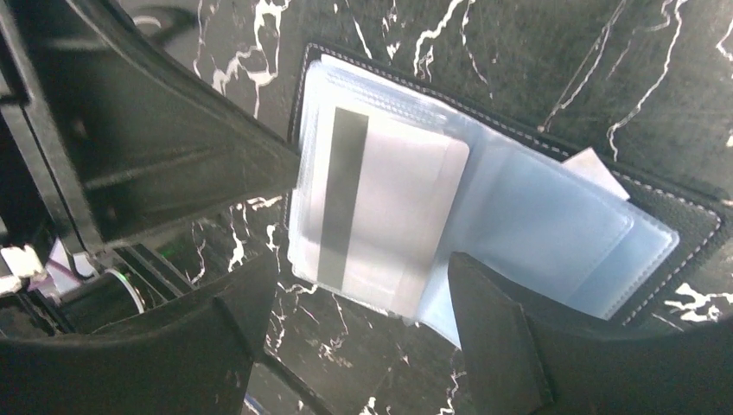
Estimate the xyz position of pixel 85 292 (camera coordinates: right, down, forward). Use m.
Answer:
(-0.259, 0.074, 0.340)

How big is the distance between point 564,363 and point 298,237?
0.412 ft

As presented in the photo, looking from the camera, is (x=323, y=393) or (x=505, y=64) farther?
(x=323, y=393)

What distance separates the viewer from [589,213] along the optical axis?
117 mm

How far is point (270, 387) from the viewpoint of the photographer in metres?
0.318

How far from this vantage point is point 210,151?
13.3 centimetres

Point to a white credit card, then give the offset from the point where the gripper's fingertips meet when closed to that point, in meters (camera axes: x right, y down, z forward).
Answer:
[385, 207], offset (0.009, -0.020, -0.004)

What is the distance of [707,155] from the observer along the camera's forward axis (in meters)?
0.104

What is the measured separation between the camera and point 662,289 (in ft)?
0.404

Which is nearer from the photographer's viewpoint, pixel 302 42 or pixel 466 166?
pixel 466 166

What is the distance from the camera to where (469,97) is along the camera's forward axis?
0.435ft

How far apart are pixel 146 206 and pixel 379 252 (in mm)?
89

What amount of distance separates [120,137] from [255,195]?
5.0 centimetres

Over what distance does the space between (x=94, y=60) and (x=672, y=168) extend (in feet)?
0.554

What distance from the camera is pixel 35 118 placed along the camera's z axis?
3.77 inches

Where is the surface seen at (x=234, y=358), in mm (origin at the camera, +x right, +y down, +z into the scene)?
(-36, 40, 102)

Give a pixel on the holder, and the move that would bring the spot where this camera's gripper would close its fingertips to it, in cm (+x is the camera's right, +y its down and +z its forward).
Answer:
(687, 216), offset (9.9, -1.7, -3.8)

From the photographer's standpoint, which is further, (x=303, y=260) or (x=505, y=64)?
(x=303, y=260)

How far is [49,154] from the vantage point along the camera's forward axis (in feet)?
0.330
